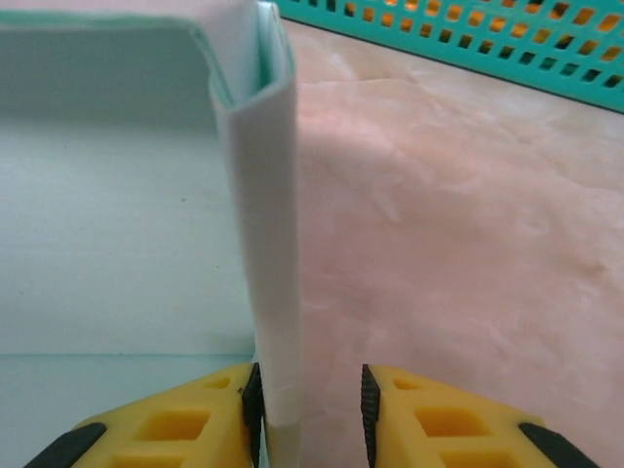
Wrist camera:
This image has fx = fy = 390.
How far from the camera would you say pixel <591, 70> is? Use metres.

Around 0.191 m.

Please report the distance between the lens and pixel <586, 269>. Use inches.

About 6.1 in.

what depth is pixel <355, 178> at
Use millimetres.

Maybe 170 mm.

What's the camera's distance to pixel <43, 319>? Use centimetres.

Around 11.6 cm.

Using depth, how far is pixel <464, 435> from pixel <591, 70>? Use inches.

It's about 8.0 in.

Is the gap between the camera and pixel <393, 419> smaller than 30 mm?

No.

